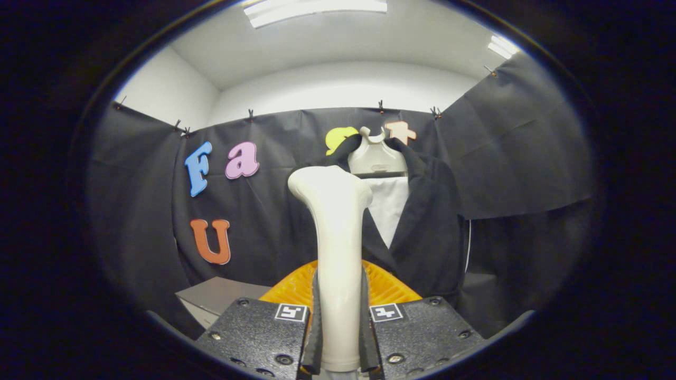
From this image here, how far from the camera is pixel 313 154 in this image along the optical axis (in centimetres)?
82.9

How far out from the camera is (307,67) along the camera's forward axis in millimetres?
1196

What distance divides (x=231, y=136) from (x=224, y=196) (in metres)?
0.435

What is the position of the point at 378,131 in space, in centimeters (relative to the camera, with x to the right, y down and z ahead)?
(20.3, -38.7, 89.0)

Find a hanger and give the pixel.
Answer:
(376, 155)

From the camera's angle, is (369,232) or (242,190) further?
(242,190)

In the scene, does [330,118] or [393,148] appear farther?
[330,118]

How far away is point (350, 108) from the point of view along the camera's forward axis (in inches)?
35.95

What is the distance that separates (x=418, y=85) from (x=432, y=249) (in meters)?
1.483

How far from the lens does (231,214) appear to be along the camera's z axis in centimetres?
75.7

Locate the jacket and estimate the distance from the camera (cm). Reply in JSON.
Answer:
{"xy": [428, 221], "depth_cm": 32.7}

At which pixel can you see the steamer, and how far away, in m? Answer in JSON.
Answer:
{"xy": [337, 253], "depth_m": 0.108}

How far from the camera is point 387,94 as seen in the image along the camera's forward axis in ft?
3.337

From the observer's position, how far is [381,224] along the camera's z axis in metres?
0.329

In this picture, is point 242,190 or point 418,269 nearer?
point 418,269

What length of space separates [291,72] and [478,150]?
168.8 centimetres

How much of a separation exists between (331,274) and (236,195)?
0.890m

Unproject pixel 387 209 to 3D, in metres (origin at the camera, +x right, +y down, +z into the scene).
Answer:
(0.091, 0.041, 0.339)

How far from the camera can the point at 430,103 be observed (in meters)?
1.003

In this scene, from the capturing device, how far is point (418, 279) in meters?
0.285
